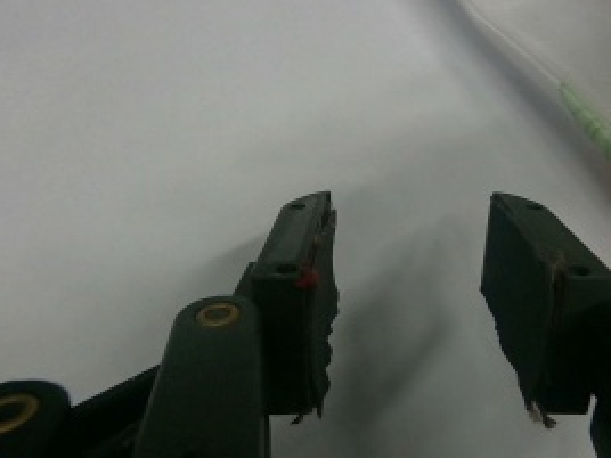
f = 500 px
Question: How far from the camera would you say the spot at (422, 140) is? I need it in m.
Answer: 0.142m

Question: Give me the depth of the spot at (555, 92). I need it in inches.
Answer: 5.5in

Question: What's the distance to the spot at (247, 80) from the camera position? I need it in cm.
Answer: 15.3cm

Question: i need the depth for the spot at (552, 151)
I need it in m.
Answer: 0.137m

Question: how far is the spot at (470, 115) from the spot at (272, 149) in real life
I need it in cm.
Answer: 6.0cm

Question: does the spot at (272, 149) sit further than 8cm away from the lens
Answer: yes

